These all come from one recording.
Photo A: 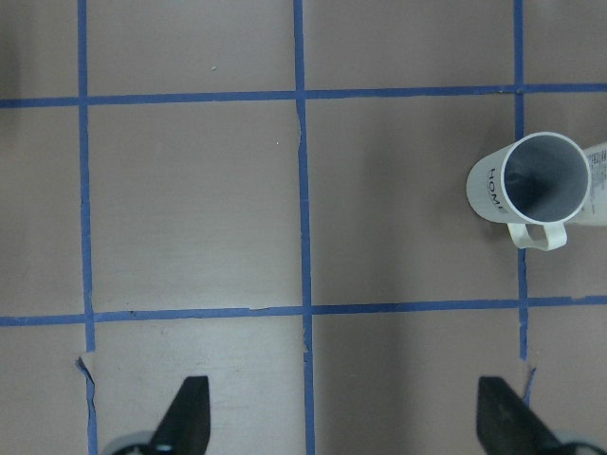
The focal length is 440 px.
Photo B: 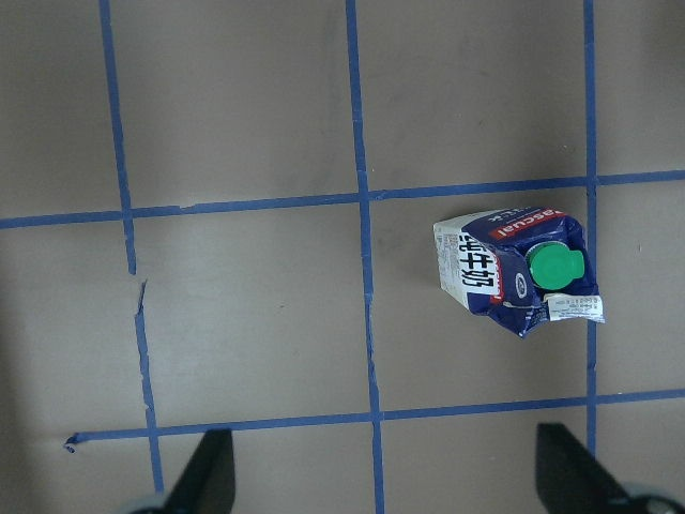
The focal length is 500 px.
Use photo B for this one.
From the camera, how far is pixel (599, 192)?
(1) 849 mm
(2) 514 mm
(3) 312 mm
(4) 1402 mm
2
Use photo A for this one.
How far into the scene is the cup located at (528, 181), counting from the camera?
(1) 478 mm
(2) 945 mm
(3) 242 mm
1
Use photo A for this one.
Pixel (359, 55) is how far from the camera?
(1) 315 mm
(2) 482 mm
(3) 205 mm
2
